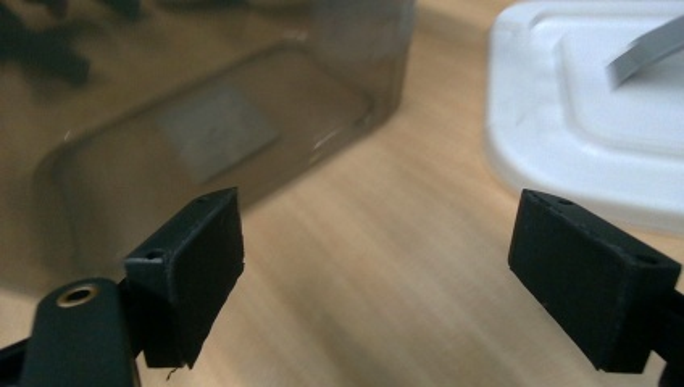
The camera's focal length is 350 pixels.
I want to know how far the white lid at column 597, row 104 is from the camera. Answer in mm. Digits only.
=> 178
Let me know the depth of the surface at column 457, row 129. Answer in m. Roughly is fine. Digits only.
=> 0.18
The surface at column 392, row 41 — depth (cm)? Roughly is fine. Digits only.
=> 17
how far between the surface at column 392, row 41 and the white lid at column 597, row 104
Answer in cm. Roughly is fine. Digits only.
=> 11
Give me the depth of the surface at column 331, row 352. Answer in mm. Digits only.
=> 125
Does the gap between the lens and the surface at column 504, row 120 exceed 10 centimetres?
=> Yep
